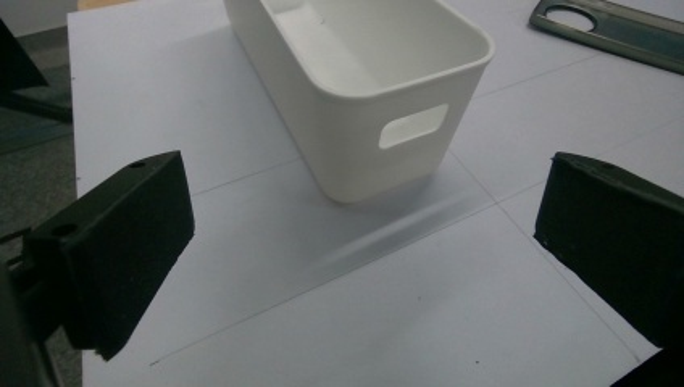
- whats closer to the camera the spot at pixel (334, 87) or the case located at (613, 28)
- the spot at pixel (334, 87)
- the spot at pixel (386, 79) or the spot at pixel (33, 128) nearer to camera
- the spot at pixel (386, 79)
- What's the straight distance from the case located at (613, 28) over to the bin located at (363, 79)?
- 280 millimetres
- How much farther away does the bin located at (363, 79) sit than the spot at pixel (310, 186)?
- 62 millimetres
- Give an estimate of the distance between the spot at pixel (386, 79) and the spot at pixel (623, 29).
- 276 millimetres
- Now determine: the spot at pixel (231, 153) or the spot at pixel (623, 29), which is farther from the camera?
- the spot at pixel (623, 29)
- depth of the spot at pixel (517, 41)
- 346 millimetres
